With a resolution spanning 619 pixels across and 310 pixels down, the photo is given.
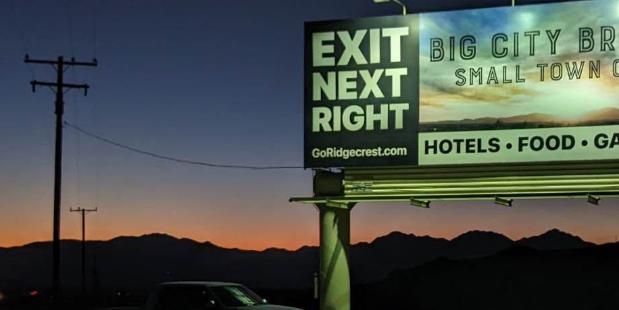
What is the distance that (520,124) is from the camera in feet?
85.6

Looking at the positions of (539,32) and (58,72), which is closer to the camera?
(539,32)

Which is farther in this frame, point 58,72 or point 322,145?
point 58,72

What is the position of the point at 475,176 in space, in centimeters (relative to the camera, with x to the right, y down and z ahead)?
(399, 53, 2679)

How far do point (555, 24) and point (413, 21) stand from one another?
3.53 meters

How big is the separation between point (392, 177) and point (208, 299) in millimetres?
5769

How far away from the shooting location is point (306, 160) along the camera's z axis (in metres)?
28.5

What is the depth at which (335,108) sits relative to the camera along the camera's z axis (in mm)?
28130

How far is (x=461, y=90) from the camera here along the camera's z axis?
2665cm

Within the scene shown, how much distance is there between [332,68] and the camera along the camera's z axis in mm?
28172

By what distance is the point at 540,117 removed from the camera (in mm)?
25857

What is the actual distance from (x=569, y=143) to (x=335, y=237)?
276 inches

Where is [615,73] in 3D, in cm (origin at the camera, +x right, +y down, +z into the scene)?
(700, -185, 2512)

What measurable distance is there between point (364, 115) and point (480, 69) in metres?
3.21

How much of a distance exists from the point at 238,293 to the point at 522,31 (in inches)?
355

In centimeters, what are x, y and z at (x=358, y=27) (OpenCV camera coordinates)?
(123, -319, 2798)

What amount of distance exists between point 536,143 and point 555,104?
1.02 meters

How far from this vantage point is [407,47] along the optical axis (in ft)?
89.8

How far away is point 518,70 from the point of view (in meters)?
26.1

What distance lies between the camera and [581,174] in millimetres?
25634

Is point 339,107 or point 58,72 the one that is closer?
point 339,107
